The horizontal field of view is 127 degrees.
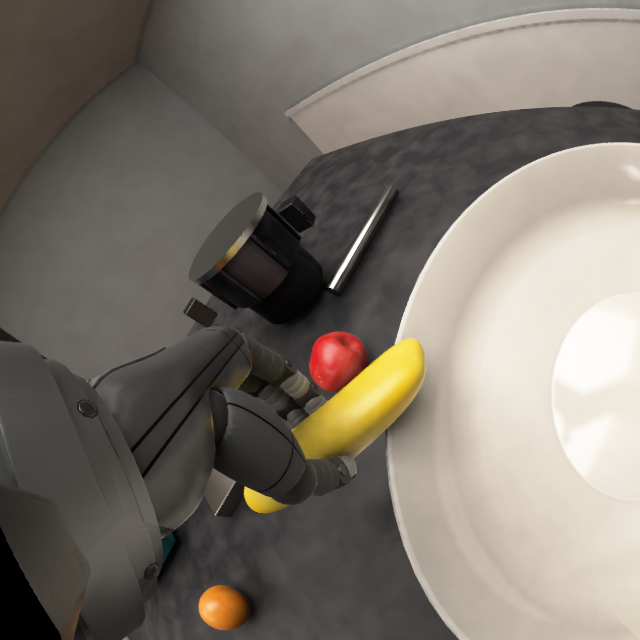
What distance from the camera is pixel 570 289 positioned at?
16.2cm

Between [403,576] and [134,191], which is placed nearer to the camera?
[403,576]

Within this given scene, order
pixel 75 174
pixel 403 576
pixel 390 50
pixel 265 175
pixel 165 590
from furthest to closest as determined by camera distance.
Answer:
pixel 265 175 > pixel 75 174 > pixel 390 50 > pixel 165 590 > pixel 403 576

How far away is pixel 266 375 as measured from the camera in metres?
0.134

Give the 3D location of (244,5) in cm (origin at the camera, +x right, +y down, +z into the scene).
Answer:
(-53.6, -223.4, 111.2)

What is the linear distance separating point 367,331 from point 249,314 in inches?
9.74

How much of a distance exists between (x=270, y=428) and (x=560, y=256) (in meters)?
0.241

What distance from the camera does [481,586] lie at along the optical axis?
0.274 feet

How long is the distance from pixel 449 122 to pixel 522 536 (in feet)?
1.920

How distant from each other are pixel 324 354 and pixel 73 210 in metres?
3.341

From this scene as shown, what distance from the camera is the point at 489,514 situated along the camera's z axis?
0.402 feet

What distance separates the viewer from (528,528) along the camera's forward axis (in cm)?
10.5

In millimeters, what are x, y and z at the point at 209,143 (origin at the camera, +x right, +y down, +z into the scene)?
(-1316, -2102, 2822)

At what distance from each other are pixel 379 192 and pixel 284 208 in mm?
212

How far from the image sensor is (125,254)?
2555 millimetres

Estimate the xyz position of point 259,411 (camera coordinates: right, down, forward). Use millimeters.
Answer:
(-17, 26, 77)

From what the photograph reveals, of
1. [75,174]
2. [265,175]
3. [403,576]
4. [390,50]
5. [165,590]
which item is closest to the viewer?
[403,576]

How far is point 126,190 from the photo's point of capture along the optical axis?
2390 mm

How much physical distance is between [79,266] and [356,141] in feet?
9.725

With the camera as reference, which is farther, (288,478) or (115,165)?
(115,165)

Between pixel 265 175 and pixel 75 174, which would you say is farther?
pixel 265 175

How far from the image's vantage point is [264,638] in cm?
15.8

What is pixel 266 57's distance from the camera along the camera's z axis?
1580mm
